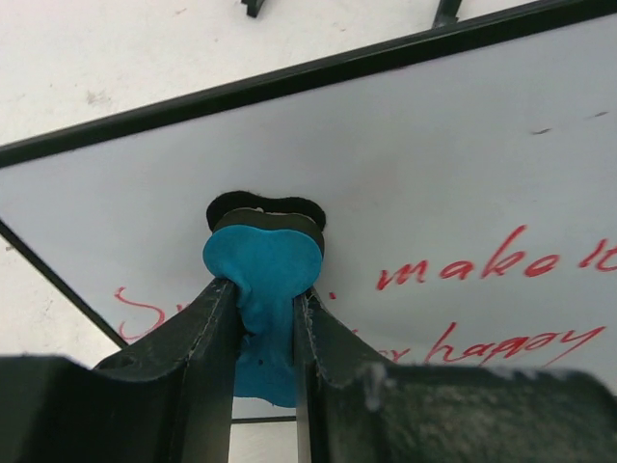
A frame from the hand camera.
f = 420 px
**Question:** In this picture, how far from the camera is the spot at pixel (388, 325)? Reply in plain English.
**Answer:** About 6.8 inches.

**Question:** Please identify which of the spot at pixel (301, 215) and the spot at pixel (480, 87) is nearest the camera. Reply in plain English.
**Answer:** the spot at pixel (480, 87)

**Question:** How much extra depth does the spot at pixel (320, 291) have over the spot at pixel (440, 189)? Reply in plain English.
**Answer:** By about 1.3 inches.

